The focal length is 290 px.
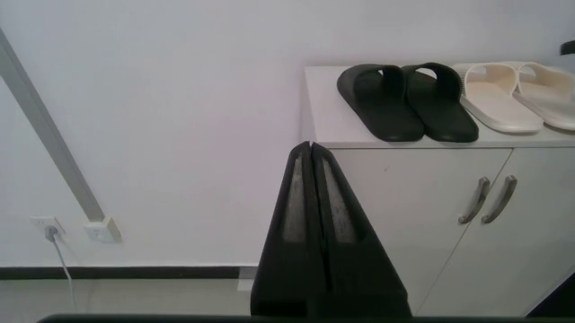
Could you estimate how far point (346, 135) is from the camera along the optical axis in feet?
1.103

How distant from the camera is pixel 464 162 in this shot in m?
0.356

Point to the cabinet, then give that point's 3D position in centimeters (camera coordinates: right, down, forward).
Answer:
[405,206], at (16.4, 5.9, 39.9)

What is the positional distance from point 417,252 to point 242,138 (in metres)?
0.403

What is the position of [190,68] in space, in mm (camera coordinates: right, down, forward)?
(-179, -179, 543)

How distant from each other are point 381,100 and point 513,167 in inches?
7.38

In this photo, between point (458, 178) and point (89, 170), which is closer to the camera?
point (458, 178)

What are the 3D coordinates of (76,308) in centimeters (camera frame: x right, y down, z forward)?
(-60.5, 41.9, 83.3)

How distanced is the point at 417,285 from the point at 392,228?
20.4 centimetres

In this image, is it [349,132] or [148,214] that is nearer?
[349,132]

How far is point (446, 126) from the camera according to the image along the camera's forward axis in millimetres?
335

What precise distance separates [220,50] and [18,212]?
69.9 centimetres

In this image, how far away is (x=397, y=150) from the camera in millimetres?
337

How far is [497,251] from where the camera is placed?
1.569 feet

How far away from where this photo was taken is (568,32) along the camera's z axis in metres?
0.538

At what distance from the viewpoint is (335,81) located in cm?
47.3

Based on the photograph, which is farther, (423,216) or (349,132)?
(423,216)

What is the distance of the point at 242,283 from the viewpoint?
36.38 inches
